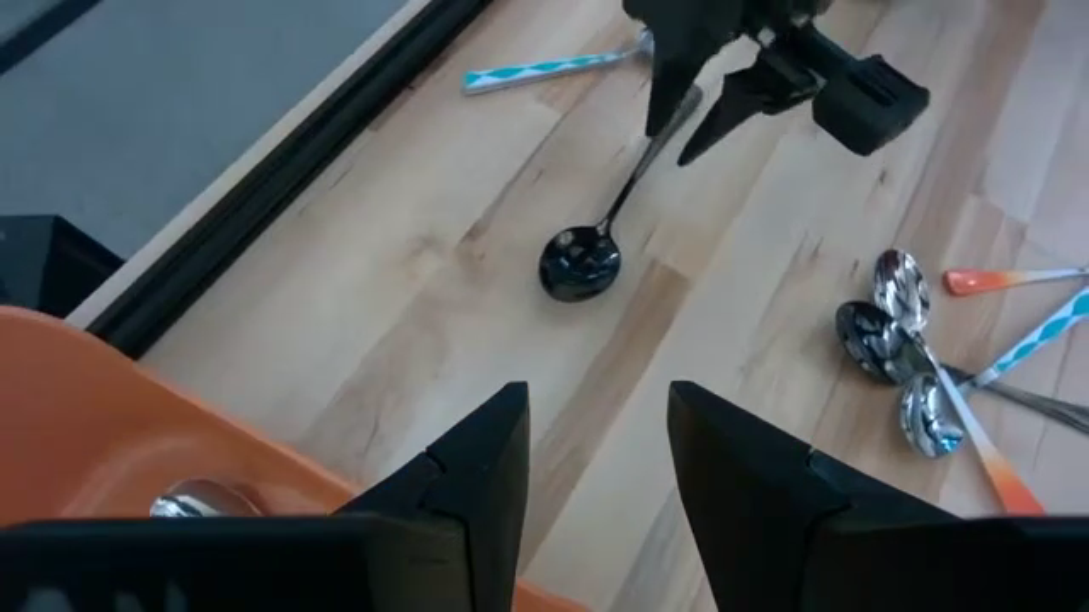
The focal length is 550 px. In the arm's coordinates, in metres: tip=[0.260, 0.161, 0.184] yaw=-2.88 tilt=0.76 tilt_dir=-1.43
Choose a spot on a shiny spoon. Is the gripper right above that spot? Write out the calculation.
Shiny spoon: at (581, 257)
Where the gripper would land: (532, 493)
Offset right in the picture ≈ 0.023 m
Offset up in the picture ≈ 0.122 m
Picture right, in the arm's axes = (cos(yaw), sin(yaw)) = (cos(-2.88), sin(-2.88)) = (-0.966, -0.259)
Picture up, in the arm's axes = (-sin(yaw), cos(yaw)) = (0.259, -0.966)
Move = offset right × picture right + offset up × picture up = 0.023 × (-0.966, -0.259) + 0.122 × (0.259, -0.966) = (0.009, -0.124) m
New position = tip + move = (0.260, 0.161) + (0.009, -0.124) = (0.269, 0.037) m
Length of the move = √(0.009² + (-0.124)²) = 0.124 m
Lined up (within 0.02 m)? 0.124 ≥ 0.02, so no
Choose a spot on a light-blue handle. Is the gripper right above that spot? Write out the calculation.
Light-blue handle: at (1049, 334)
Where the gripper would land: (532, 493)
Offset right in the picture ≈ 0.321 m
Offset up in the picture ≈ 0.094 m
Picture right, in the arm's axes = (cos(yaw), sin(yaw)) = (cos(-2.88), sin(-2.88)) = (-0.966, -0.259)
Picture up, in the arm's axes = (-sin(yaw), cos(yaw)) = (0.259, -0.966)
Move = offset right × picture right + offset up × picture up = 0.321 × (-0.966, -0.259) + 0.094 × (0.259, -0.966) = (-0.286, -0.174) m
New position = tip + move = (0.260, 0.161) + (-0.286, -0.174) = (-0.026, -0.013) m
Length of the move = √((-0.286)² + (-0.174)²) = 0.335 m
Lined up (within 0.02 m)? 0.335 ≥ 0.02, so no
